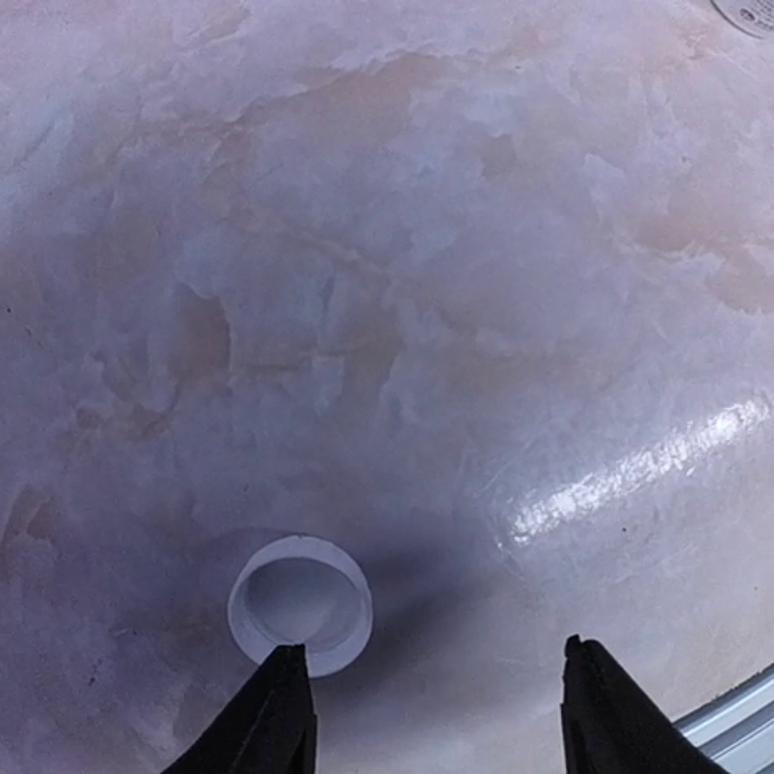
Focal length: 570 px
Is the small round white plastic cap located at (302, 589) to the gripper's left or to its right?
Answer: left
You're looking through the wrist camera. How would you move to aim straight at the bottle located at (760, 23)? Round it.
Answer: right 9 cm, then up 13 cm
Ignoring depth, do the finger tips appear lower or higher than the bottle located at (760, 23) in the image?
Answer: lower
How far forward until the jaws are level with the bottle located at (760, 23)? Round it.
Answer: 9 cm
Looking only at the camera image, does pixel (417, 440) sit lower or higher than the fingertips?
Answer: higher
